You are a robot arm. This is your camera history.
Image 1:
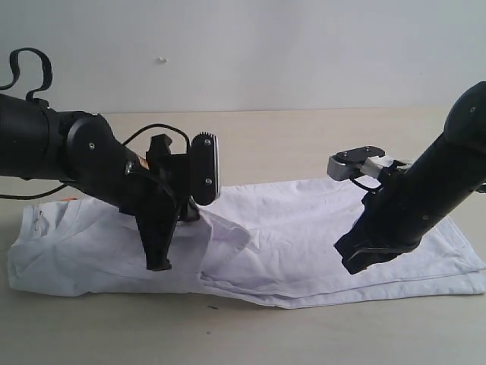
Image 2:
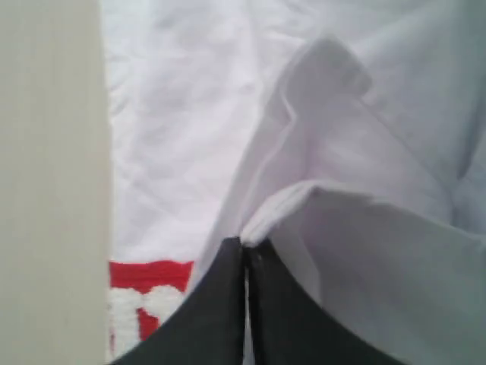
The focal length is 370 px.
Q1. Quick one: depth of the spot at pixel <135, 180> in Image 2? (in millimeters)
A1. Measured from the camera, the spot at pixel <135, 180> in Image 2 is 199mm away.

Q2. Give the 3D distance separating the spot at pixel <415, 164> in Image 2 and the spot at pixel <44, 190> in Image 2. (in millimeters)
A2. The distance from the spot at pixel <415, 164> in Image 2 to the spot at pixel <44, 190> in Image 2 is 248mm.

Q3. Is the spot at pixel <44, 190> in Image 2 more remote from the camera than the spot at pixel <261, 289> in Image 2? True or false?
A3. true

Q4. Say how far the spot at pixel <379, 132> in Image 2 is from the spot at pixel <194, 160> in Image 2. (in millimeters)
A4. The spot at pixel <379, 132> in Image 2 and the spot at pixel <194, 160> in Image 2 are 90mm apart.

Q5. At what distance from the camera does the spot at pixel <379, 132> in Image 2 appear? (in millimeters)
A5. The spot at pixel <379, 132> in Image 2 appears at a camera distance of 157mm.

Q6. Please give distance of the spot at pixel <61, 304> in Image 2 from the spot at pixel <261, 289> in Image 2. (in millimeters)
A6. The Euclidean distance from the spot at pixel <61, 304> in Image 2 to the spot at pixel <261, 289> in Image 2 measures 241mm.

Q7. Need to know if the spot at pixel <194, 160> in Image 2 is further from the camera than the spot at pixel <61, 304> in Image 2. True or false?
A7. false

